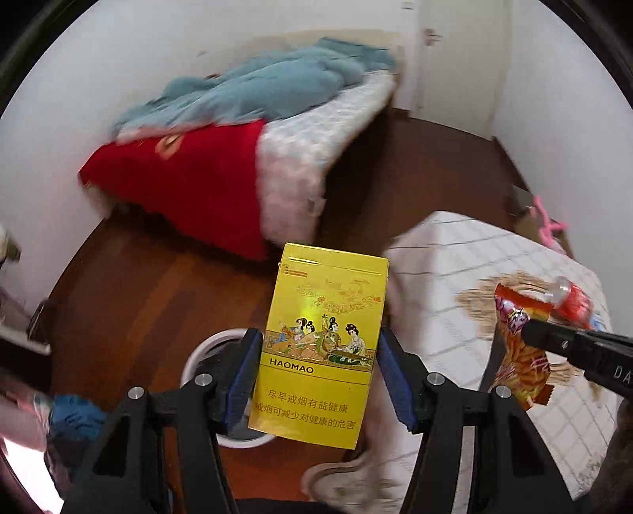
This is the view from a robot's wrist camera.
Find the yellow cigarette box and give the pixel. <321, 348>
